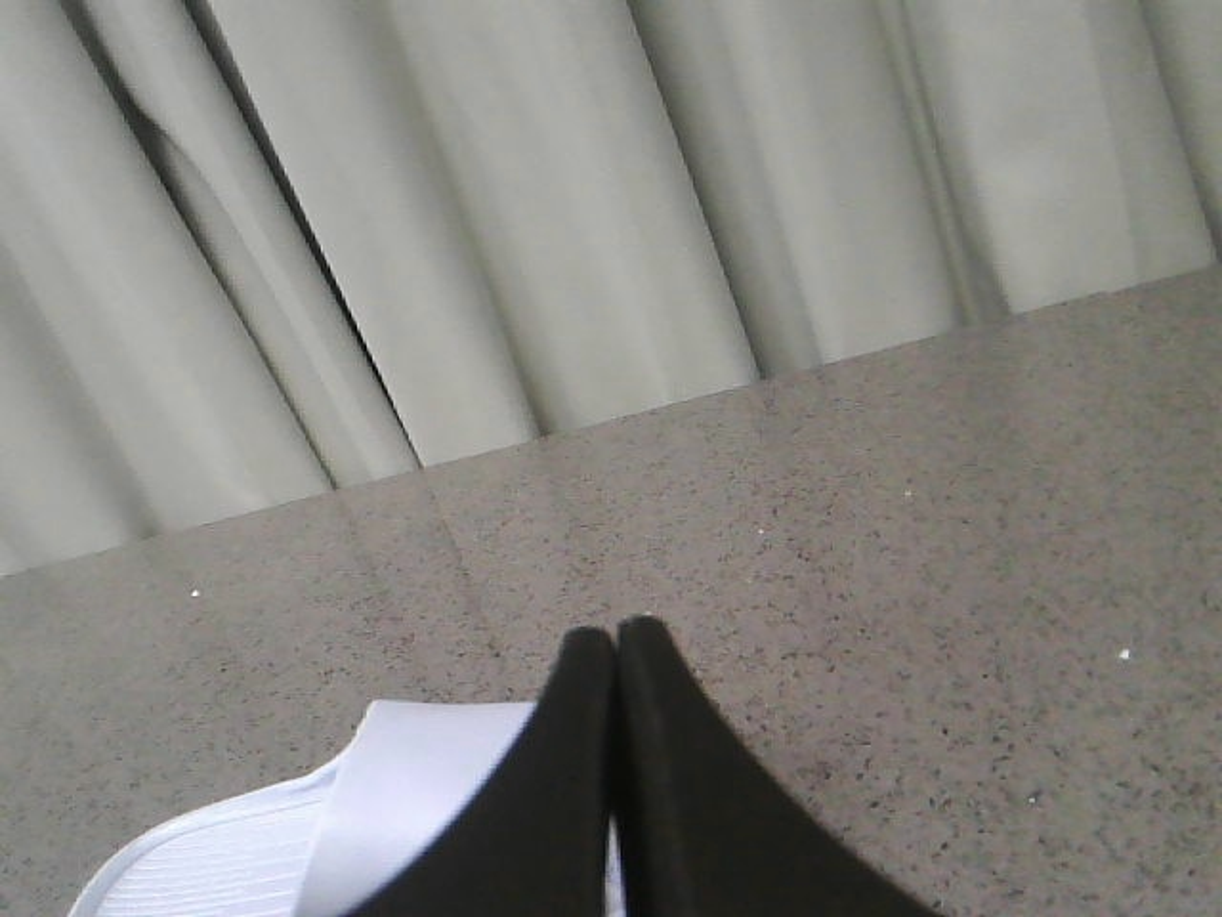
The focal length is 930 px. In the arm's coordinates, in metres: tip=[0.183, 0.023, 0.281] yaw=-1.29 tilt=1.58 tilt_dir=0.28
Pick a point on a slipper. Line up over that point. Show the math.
Slipper: at (365, 812)
Going straight down, the gripper lands: below the image
Gap right in the image ≈ -0.114 m
Gap up in the image ≈ 0.128 m
Image right, in the arm's axes = (cos(yaw), sin(yaw)) = (cos(-1.29), sin(-1.29)) = (0.277, -0.961)
Image up, in the arm's axes = (-sin(yaw), cos(yaw)) = (0.961, 0.277)
Move = gap right × image right + gap up × image up = -0.114 × (0.277, -0.961) + 0.128 × (0.961, 0.277) = (0.091, 0.145) m
Goal = tip + move = (0.183, 0.023) + (0.091, 0.145) = (0.274, 0.168) m
Distance to move = √(0.091² + 0.145²) = 0.171 m
Already lined up (within 0.02 m)? 0.171 ≥ 0.02, so no
